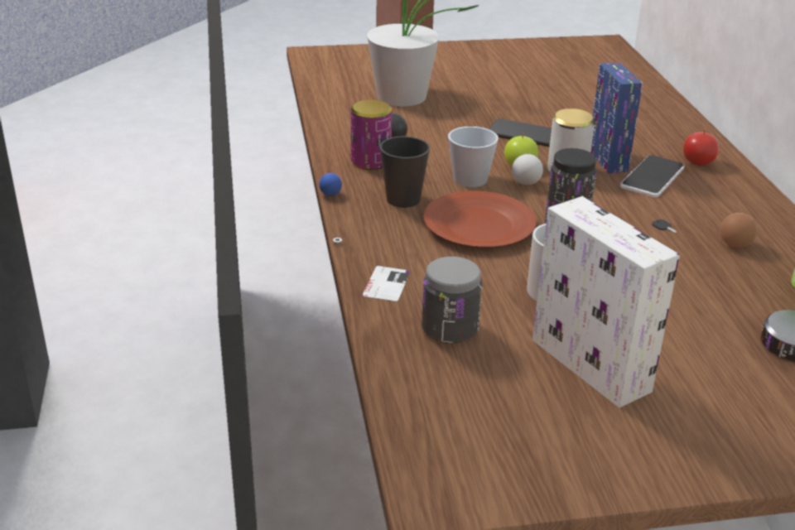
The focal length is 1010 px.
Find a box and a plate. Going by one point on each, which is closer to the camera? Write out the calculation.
Box: pixel (604, 299), depth: about 126.7 cm
Plate: pixel (479, 219), depth: about 170.5 cm
Compare the depths: 126.7 < 170.5
Closer: box
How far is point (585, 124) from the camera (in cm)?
178.8
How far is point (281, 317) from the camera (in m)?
2.631
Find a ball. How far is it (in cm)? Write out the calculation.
Position in the image: (738, 230)
Opposite edges: (720, 230), (756, 230)
Size in pixels = 756 - 720 = 36 px
True size: about 5.4 cm
Distance from the camera = focal length * true size / size in pixels = 1010 * 5.4 / 36 = 151.5 cm
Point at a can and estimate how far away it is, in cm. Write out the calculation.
Position in the image: (369, 132)
Opposite edges: (371, 99), (371, 169)
Size in pixels = 169 - 99 = 70 px
True size: about 12.5 cm
Distance from the camera = focal length * true size / size in pixels = 1010 * 12.5 / 70 = 180.4 cm
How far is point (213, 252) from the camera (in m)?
2.896
